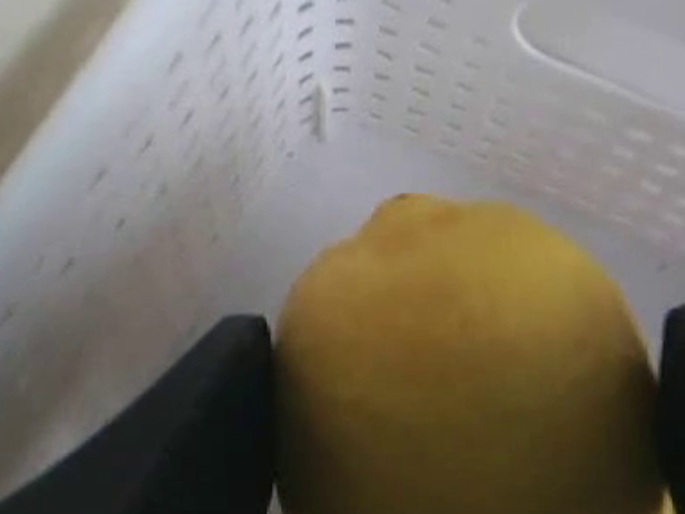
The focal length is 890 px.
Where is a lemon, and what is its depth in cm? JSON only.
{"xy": [469, 399], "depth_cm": 10.3}
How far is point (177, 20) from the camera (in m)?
0.125
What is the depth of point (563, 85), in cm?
17.4
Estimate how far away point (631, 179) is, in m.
0.191
